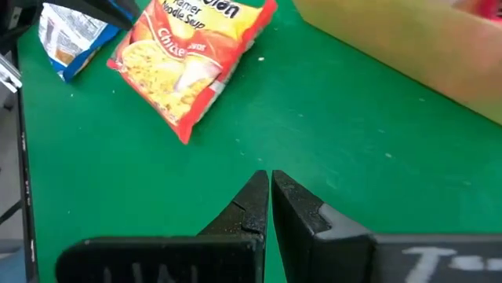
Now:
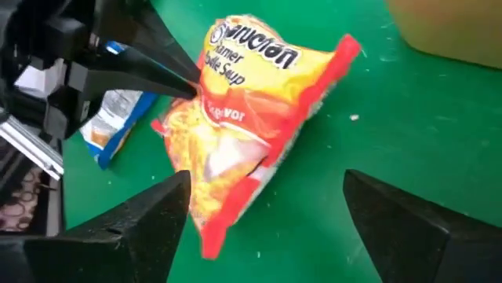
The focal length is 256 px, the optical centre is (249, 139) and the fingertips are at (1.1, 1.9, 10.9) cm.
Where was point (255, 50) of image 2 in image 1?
[209, 5]
